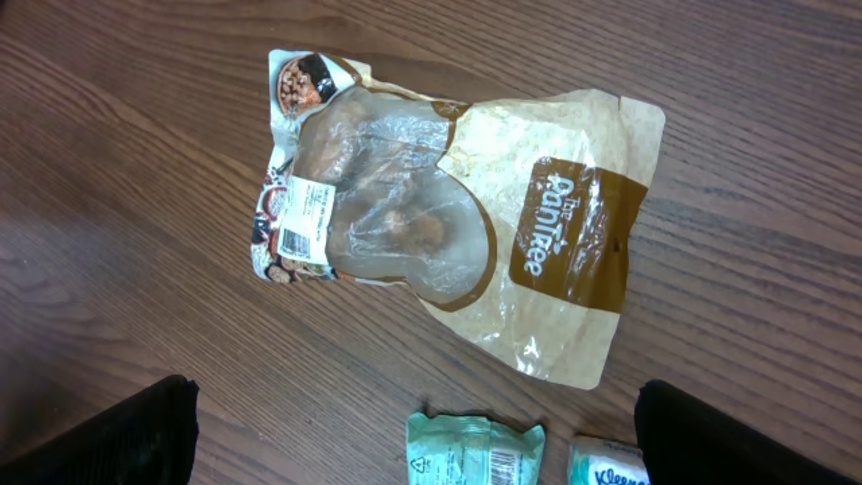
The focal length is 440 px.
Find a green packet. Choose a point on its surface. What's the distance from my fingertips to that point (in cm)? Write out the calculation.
Where the fingertips would meet: pixel (426, 401), depth ≈ 9.5 cm
Green packet: pixel (468, 450), depth ≈ 24.7 cm
Forward = object depth - fingertip depth = 24.7 - 9.5 = 15.2 cm
Right of the fingertips ≈ 2.3 cm
Down from the fingertips ≈ 8.4 cm
Distance = √(forward² + right² + down²) = √(15.2² + 2.3² + 8.4²) = 17.5 cm
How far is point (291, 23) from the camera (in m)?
0.29
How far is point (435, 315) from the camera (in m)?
0.25
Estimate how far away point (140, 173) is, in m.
0.33
